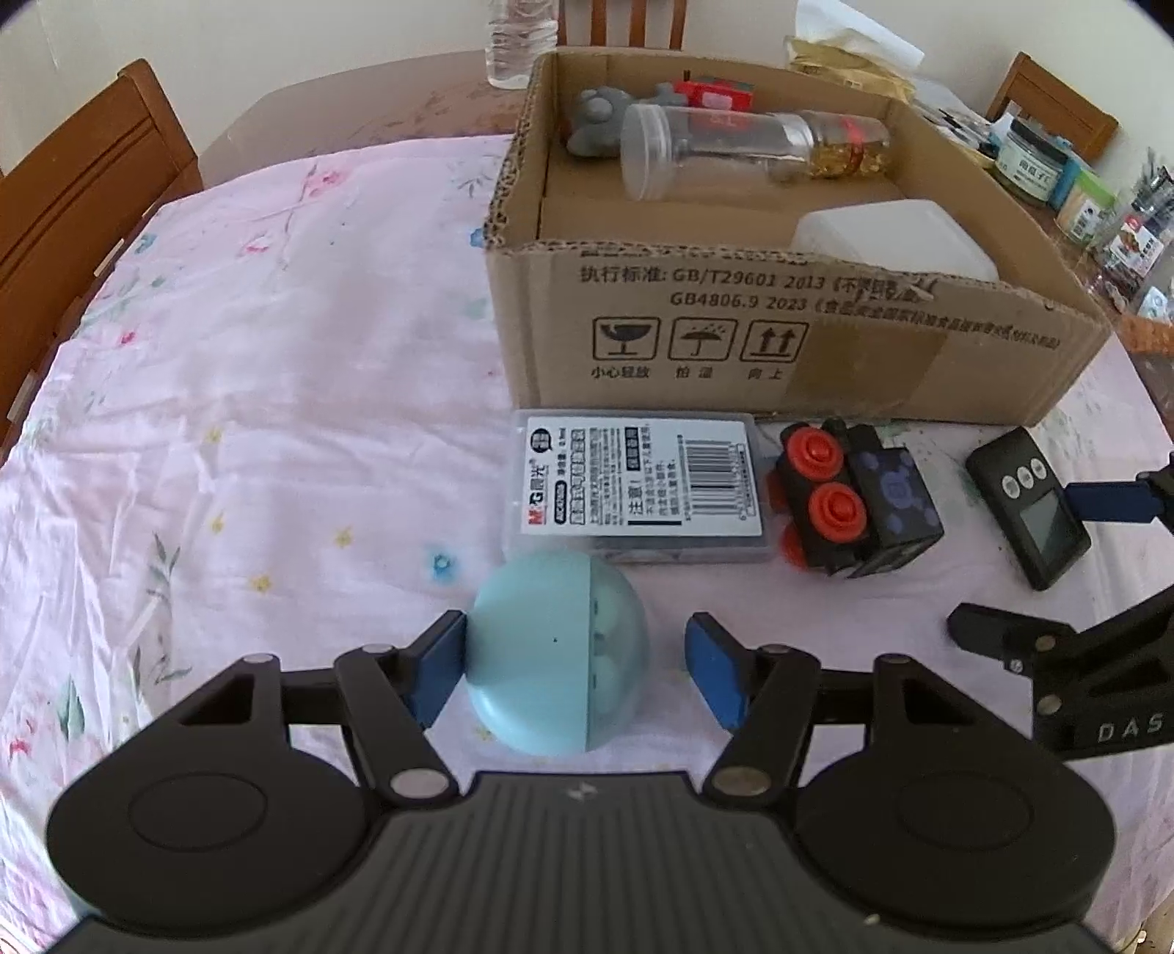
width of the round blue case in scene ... 4.7 centimetres.
